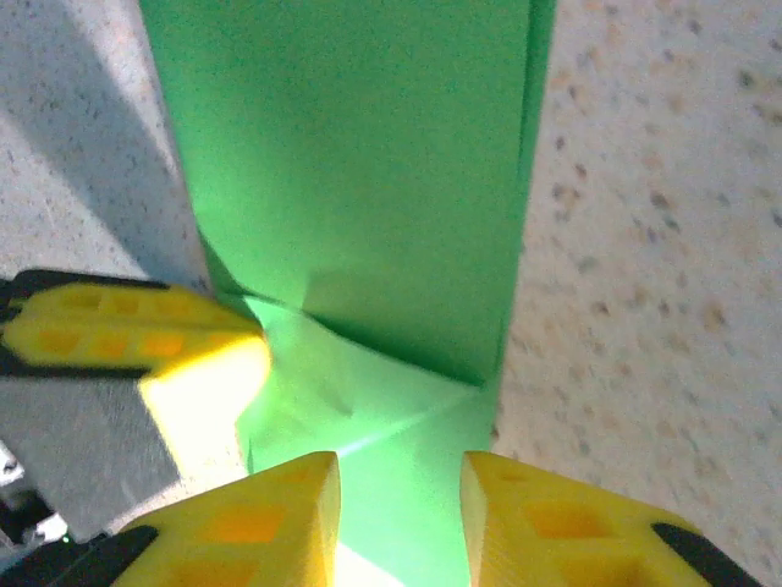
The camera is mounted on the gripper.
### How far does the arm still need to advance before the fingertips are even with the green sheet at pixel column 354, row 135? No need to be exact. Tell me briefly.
Close to 0.04 m.

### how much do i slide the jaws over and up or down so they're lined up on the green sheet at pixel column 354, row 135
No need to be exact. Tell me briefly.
Shift it 0.01 m left and 0.06 m up.

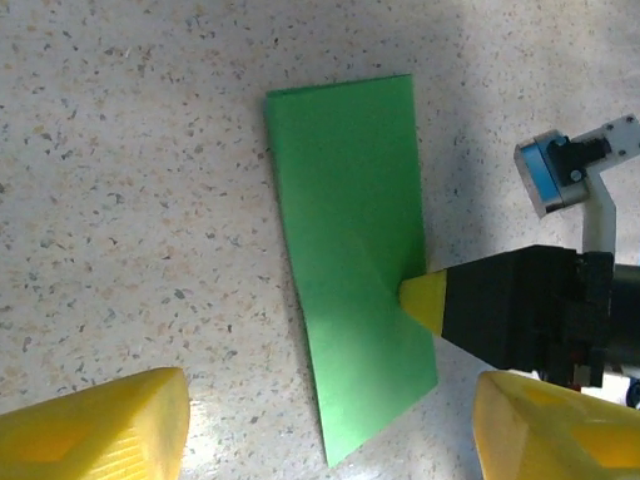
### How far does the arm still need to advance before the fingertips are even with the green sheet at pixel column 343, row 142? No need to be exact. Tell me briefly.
Close to 0.17 m.

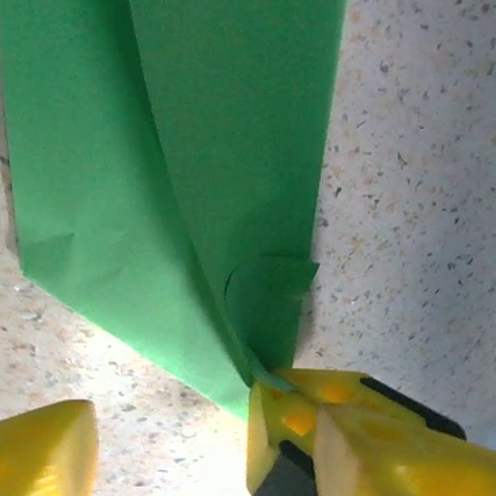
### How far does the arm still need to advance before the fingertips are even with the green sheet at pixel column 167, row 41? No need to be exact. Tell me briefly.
Close to 0.08 m.

